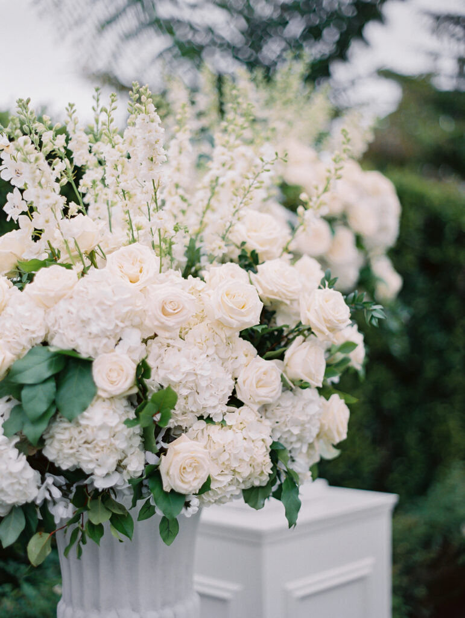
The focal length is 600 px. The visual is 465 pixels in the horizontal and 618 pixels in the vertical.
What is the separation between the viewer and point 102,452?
0.85 meters

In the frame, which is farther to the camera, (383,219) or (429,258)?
(429,258)

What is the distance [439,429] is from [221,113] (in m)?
2.21

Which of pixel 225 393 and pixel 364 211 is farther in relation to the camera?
pixel 364 211

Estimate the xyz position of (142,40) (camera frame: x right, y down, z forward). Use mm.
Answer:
(-339, -1011, 2254)

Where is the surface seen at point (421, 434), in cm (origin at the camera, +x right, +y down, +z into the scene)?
(112, 74, 354)

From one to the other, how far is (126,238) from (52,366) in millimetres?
297

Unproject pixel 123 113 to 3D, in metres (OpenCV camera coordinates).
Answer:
(-0.44, -0.79, 2.41)

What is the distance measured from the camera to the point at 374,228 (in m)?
2.22

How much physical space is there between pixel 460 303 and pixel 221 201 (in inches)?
105

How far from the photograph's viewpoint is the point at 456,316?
3.55 meters

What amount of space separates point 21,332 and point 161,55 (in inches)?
69.3

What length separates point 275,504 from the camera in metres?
1.72

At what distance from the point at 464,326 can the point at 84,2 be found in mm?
2683

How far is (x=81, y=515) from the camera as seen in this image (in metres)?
0.95

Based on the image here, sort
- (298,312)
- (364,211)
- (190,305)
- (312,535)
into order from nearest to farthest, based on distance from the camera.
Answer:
(190,305) → (298,312) → (312,535) → (364,211)

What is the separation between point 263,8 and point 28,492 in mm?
2080

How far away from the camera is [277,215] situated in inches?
70.4

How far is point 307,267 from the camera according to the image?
1289 millimetres

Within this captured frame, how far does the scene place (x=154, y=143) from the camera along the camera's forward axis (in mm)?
936

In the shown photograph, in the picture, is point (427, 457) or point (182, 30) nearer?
point (182, 30)

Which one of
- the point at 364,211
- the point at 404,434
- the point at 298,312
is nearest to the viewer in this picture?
the point at 298,312

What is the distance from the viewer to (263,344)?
1.15 m
